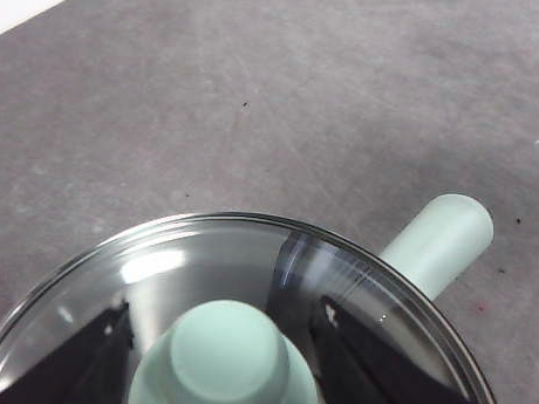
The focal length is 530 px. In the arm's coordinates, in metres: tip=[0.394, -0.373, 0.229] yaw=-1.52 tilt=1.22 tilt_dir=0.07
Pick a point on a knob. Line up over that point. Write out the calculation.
Knob: pixel (224, 389)
Spot straight below the gripper: (228, 333)
Error right in the image ≈ -0.002 m
Error up in the image ≈ -0.013 m
Image right, in the arm's axes = (cos(yaw), sin(yaw)) = (cos(-1.52), sin(-1.52)) = (0.051, -0.999)
Image up, in the arm's axes = (-sin(yaw), cos(yaw)) = (0.999, 0.051)
Move = error right × image right + error up × image up = -0.002 × (0.051, -0.999) + (-0.013) × (0.999, 0.051) = (-0.013, 0.001) m
New position = tip + move = (0.394, -0.373) + (-0.013, 0.001) = (0.381, -0.372) m
Length of the move = √((-0.013)² + 0.001²) = 0.013 m
Lined up before the move (within 0.02 m)? 0.013 < 0.02, so yes
